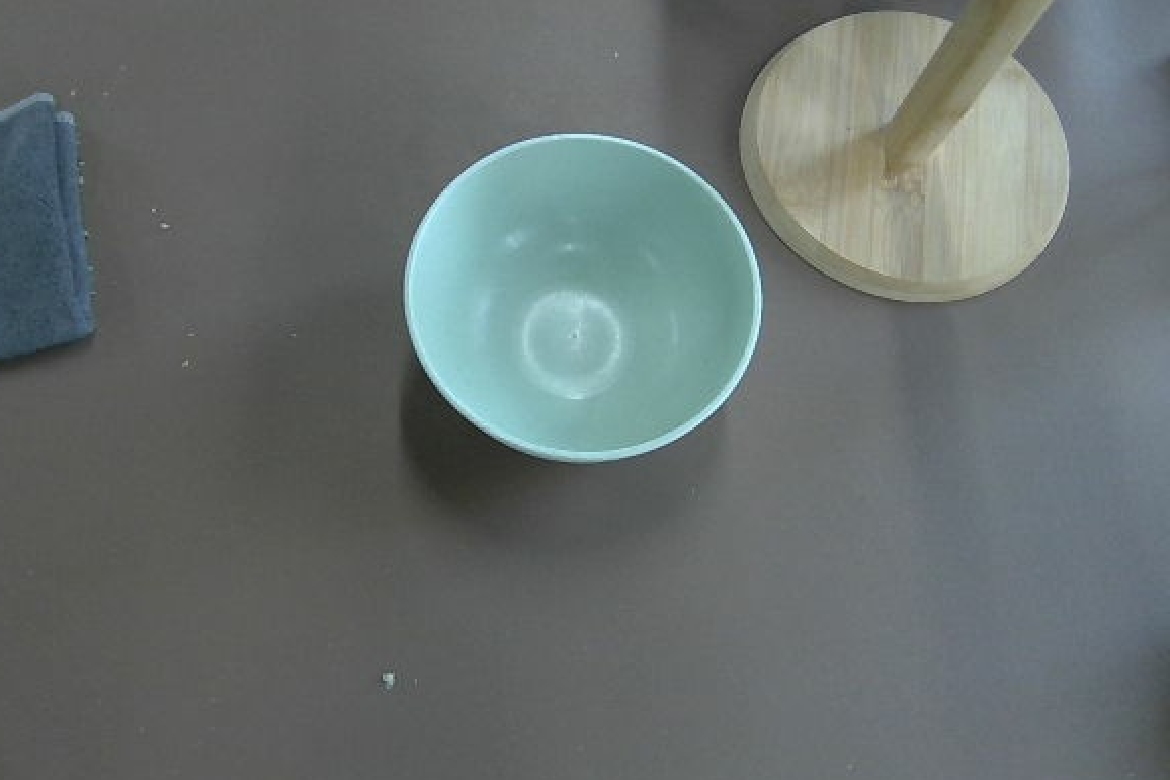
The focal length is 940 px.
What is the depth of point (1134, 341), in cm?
40.8
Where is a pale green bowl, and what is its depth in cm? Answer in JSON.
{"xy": [583, 278], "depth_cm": 39.8}
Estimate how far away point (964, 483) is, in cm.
38.6
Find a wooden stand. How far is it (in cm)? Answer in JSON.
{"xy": [907, 150], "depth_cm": 41.2}
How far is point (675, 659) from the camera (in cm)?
36.0
